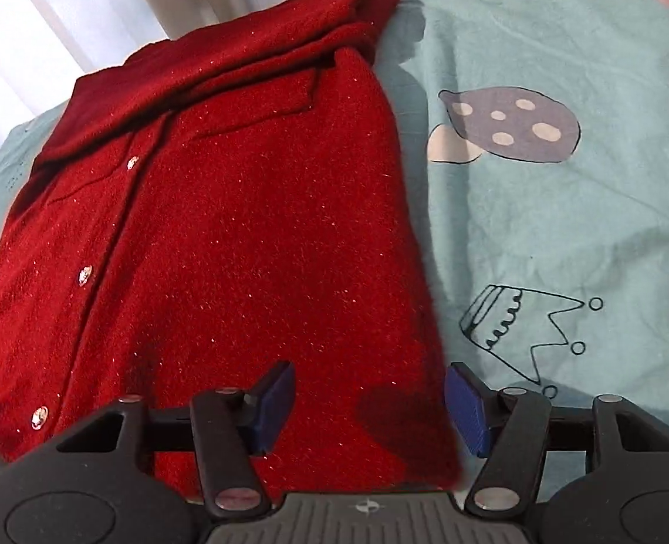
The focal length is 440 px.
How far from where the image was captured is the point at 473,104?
0.249 m

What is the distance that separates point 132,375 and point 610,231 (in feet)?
0.810

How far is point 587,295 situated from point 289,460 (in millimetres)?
140

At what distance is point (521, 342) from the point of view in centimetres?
16.6

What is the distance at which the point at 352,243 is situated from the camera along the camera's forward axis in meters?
0.211

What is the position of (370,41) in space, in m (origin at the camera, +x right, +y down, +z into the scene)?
(0.026, -0.183, 0.313)

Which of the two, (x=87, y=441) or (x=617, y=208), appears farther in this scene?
(x=617, y=208)

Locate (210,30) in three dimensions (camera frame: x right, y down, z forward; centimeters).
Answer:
(-14.6, -27.2, 43.2)

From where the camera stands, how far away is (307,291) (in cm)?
20.8

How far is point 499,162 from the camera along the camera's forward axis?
0.214 meters

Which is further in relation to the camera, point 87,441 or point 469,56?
point 469,56

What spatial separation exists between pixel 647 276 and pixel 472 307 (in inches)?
3.11

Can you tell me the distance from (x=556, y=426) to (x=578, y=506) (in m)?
0.034

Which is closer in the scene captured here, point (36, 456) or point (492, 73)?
point (36, 456)

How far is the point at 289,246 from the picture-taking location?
0.225 meters

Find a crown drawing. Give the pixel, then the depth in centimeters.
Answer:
(527, 333), 16.7 centimeters

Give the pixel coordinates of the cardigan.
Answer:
[222,235]

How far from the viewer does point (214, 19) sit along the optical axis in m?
0.538

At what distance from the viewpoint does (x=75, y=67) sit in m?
0.617
